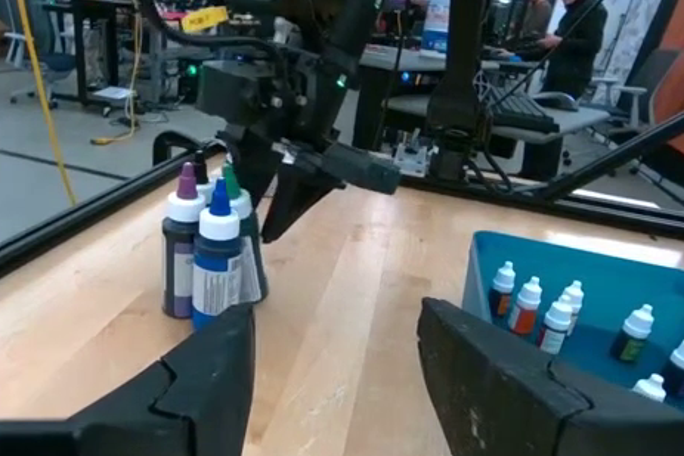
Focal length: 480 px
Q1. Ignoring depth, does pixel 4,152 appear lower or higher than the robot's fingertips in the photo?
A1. higher

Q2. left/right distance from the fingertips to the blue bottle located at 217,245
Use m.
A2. left 0.059 m

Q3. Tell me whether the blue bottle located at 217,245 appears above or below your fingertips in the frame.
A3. above

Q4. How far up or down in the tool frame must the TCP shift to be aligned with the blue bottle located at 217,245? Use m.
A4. down 0.065 m

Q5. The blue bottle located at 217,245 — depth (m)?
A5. about 0.322 m

